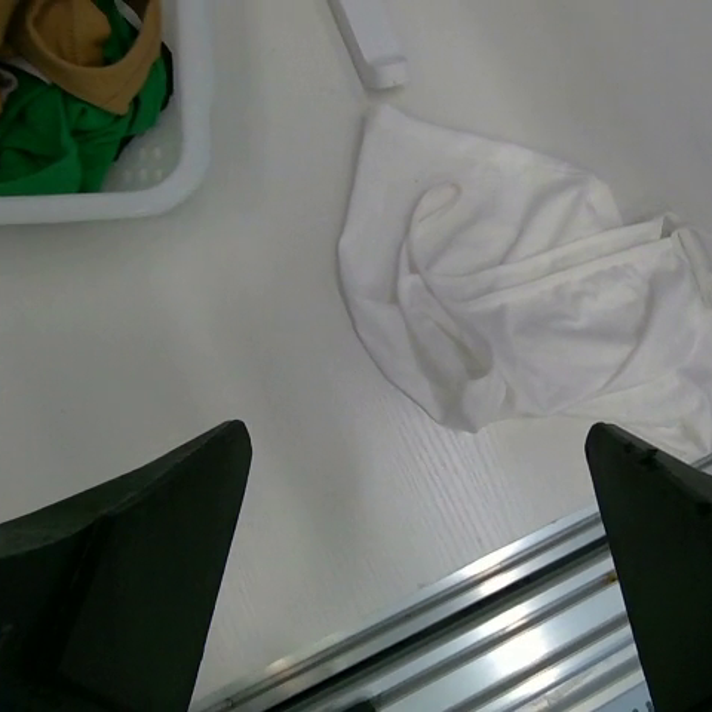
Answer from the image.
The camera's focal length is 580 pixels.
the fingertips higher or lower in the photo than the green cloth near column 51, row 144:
lower
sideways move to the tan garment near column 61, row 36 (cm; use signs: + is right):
-19.1
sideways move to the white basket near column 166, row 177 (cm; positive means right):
-13.3
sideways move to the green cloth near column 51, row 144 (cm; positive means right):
-20.9
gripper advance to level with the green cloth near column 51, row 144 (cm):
21.2
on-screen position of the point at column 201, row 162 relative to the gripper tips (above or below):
above
